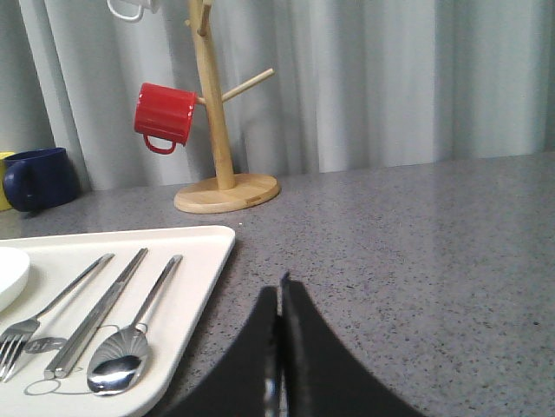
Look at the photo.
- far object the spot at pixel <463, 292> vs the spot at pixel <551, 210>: The spot at pixel <551, 210>
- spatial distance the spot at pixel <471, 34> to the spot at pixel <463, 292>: 17 inches
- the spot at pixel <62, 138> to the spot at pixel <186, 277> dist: 18 inches
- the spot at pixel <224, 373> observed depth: 3 inches
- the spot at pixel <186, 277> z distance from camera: 15 inches
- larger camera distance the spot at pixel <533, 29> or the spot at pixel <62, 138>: The spot at pixel <62, 138>
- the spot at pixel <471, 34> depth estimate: 23 inches
